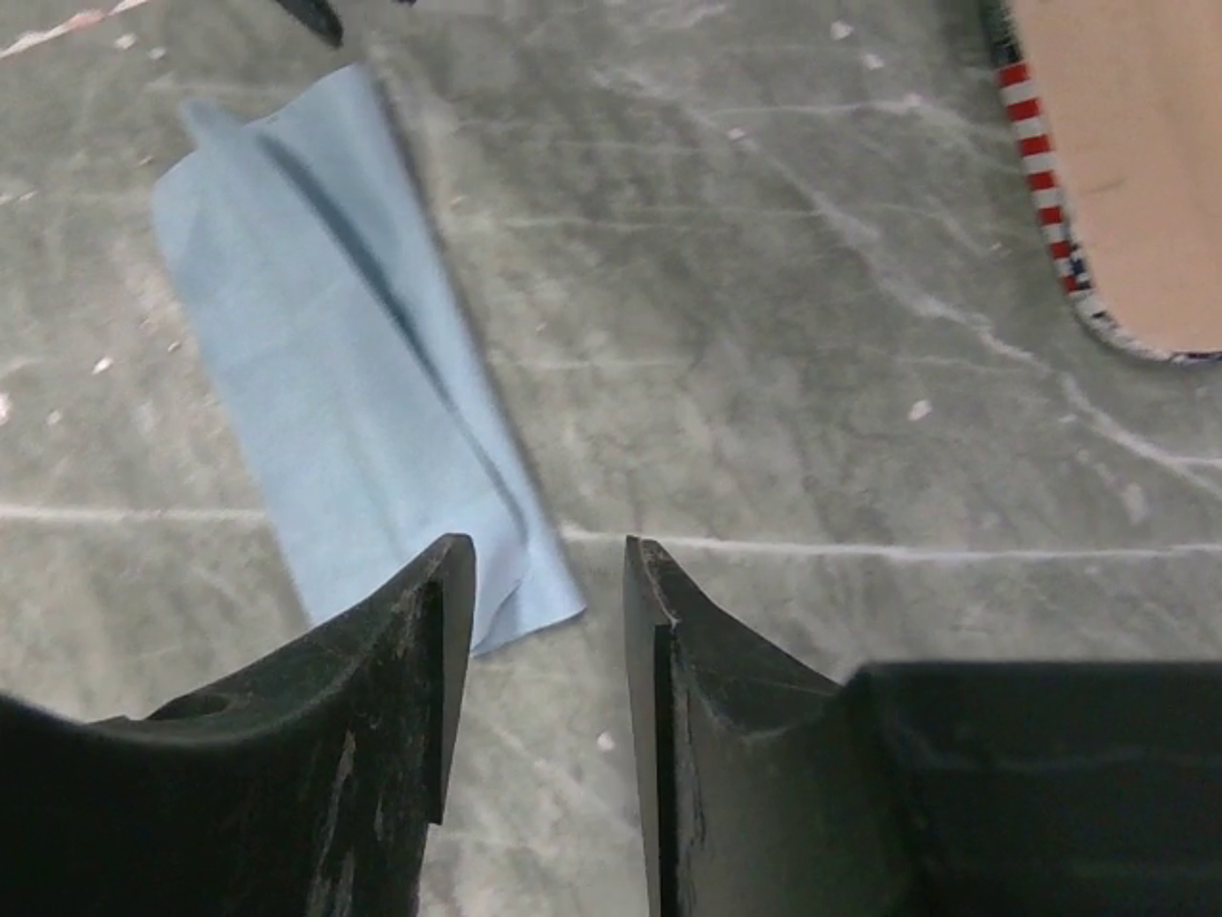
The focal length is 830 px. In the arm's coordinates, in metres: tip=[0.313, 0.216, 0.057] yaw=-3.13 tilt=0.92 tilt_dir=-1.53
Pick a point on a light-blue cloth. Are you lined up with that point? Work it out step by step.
Light-blue cloth: pixel (298, 247)
Spot straight below the gripper: (565, 542)
Offset right in the image ≈ -0.065 m
Offset up in the image ≈ 0.072 m
Image right, in the arm's axes = (cos(yaw), sin(yaw)) = (cos(-3.13), sin(-3.13)) = (-1.000, -0.012)
Image up, in the arm's axes = (-sin(yaw), cos(yaw)) = (0.012, -1.000)
Move = offset right × image right + offset up × image up = -0.065 × (-1.000, -0.012) + 0.072 × (0.012, -1.000) = (0.066, -0.071) m
Target = tip + move = (0.313, 0.216) + (0.066, -0.071) = (0.379, 0.145) m
Distance to move = √(0.066² + (-0.071)²) = 0.097 m
Lined up (within 0.02 m)? 0.097 ≥ 0.02, so no
